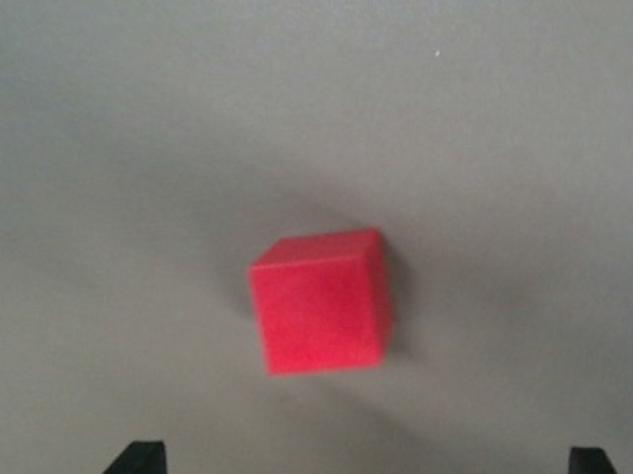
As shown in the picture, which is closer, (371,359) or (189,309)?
(371,359)

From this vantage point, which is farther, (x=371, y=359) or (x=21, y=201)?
(x=21, y=201)

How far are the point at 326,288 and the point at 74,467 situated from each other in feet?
0.412

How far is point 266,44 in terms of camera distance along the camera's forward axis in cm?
20.7

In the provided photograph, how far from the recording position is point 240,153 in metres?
0.213

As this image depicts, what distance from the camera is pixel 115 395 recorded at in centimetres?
23.7

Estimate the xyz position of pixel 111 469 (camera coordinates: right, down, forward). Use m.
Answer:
(-0.040, 0.047, 0.143)

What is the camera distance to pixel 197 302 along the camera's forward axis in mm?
225

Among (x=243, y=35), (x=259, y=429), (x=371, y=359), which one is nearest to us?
(x=371, y=359)

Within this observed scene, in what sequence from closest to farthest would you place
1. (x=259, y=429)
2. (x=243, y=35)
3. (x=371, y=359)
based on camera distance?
(x=371, y=359) → (x=243, y=35) → (x=259, y=429)

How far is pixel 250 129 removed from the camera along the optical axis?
211 mm

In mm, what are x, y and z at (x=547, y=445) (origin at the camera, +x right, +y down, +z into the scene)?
(74, 67, 210)

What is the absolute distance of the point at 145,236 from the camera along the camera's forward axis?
22.4 cm

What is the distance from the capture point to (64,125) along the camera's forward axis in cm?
22.3

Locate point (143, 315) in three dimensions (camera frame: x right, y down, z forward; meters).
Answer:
(-0.055, 0.025, 0.229)

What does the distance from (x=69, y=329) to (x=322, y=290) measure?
0.099 meters

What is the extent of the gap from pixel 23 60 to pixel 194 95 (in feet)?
0.180

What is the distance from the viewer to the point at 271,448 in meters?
0.229

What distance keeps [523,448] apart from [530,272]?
0.189ft

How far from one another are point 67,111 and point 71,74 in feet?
0.037

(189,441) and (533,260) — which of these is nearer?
(533,260)

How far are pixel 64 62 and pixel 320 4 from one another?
0.267ft

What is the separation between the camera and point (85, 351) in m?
0.236
